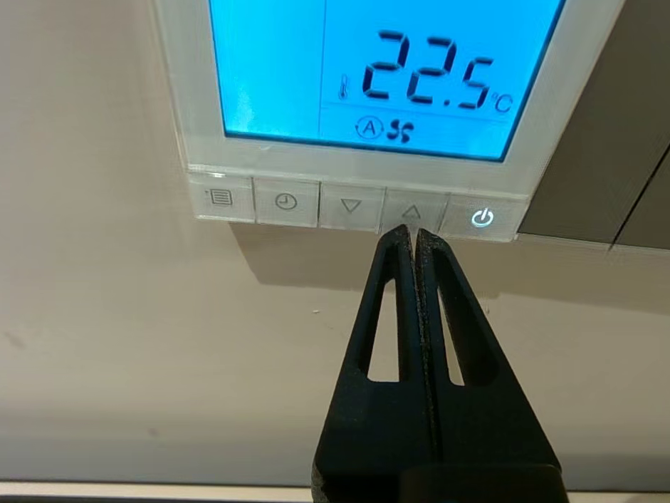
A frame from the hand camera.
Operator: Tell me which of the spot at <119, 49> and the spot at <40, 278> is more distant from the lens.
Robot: spot at <40, 278>
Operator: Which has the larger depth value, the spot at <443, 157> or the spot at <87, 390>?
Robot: spot at <87, 390>
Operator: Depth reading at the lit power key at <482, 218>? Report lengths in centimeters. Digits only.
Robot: 11.8
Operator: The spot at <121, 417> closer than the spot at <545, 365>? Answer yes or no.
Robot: no
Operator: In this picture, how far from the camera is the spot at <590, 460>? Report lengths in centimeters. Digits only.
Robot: 26.4
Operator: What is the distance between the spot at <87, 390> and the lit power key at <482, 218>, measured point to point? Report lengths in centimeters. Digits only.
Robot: 20.3
